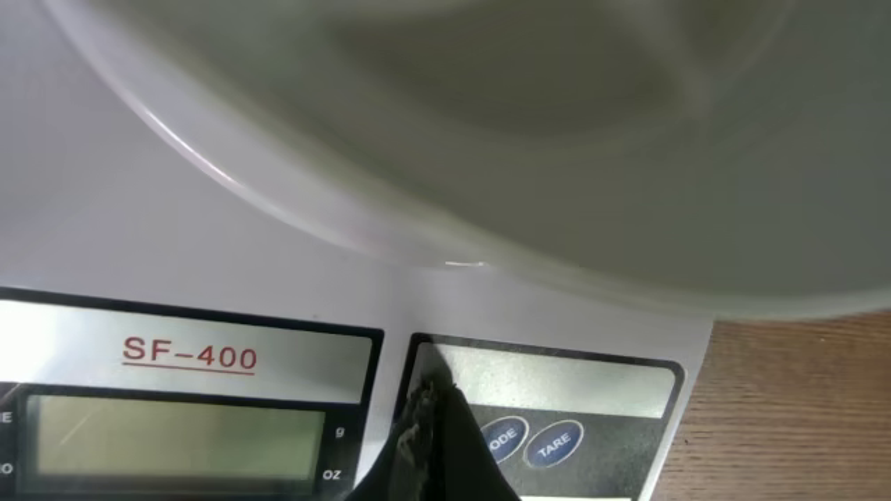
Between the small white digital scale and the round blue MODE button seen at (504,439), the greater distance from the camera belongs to the round blue MODE button.
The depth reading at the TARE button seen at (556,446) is 0.11m.
